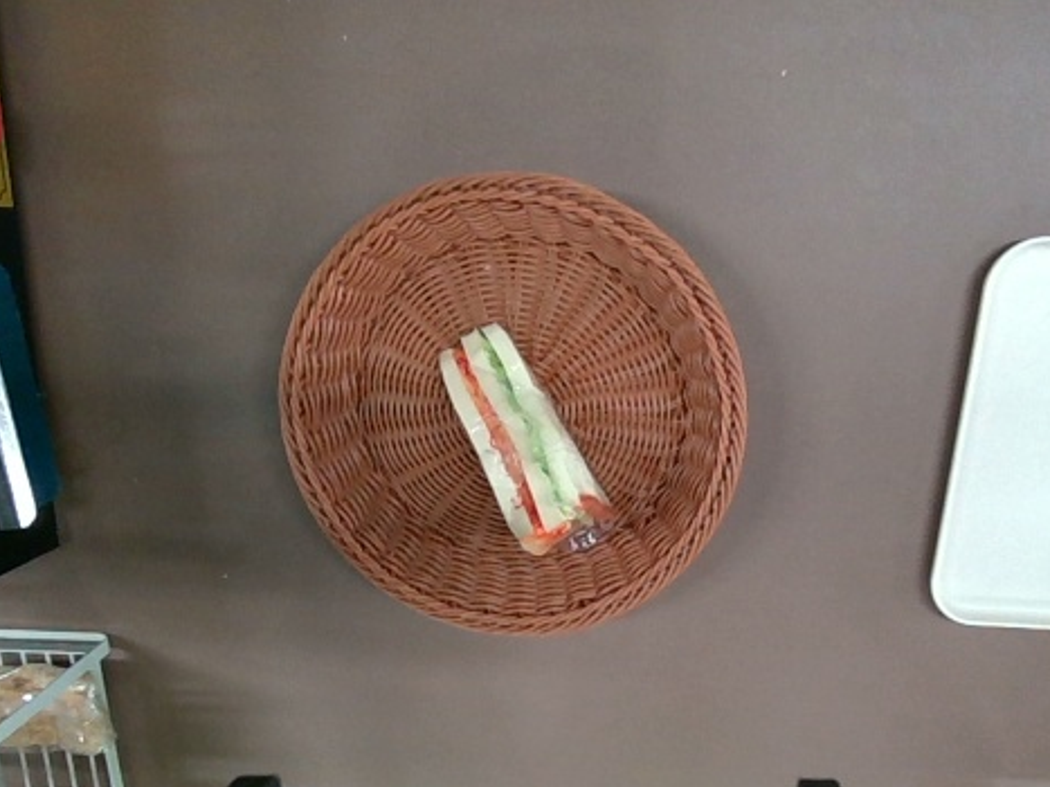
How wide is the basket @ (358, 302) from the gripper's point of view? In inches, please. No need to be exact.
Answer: 11 inches
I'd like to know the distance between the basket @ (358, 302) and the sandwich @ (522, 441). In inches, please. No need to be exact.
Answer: 6 inches
